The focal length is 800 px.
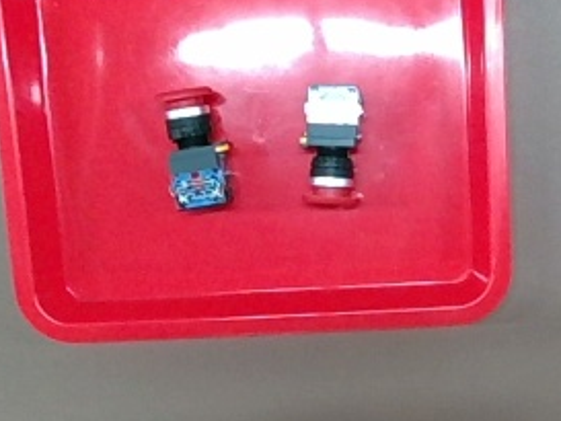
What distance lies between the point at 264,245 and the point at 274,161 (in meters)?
0.059

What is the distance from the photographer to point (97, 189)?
575mm

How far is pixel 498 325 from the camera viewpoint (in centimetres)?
54.6

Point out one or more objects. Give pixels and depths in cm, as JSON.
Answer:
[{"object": "red tray", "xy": [255, 309], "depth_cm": 55.2}]

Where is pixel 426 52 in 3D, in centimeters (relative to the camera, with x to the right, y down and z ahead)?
(9.9, -10.6, 53.8)

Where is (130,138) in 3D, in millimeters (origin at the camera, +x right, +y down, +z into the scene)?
(-99, -48, 570)

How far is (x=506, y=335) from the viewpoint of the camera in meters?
0.546

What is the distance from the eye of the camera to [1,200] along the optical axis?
587 mm

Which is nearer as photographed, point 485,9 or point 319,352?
point 485,9

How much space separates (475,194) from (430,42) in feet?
0.350

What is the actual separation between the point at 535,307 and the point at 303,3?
26.2 centimetres

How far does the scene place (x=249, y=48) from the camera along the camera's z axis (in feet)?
1.819

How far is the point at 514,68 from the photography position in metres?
0.532

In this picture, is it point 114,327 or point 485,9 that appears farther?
point 114,327

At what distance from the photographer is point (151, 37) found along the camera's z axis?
56.3cm

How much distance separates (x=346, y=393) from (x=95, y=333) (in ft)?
0.580

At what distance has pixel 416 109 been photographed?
542 mm
